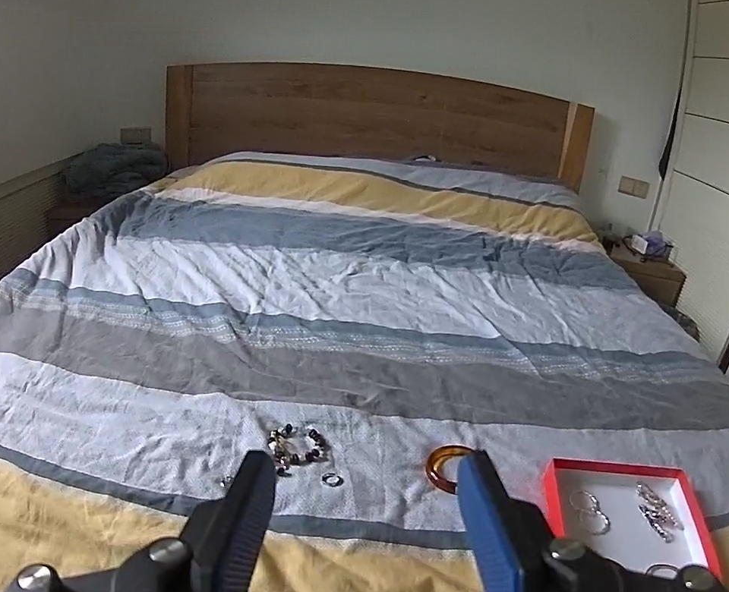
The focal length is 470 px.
Q: How far does the surface at 635,314 lie from the point of view of this shot? Tell me briefly.
A: The depth is 101 cm.
Q: distance camera the surface at 124,379
Tell me briefly.
A: Roughly 61 cm.
Q: Camera distance of the surface at 635,294? Tell me briefly.
A: Approximately 113 cm.
Q: Give me the direct distance from the surface at 635,314 to the surface at 178,218. Tell me briefly.
A: Just about 128 cm.
Q: From this vantage point, how far off is the surface at 623,34? Tell me briefly.
A: Roughly 167 cm from the viewpoint.
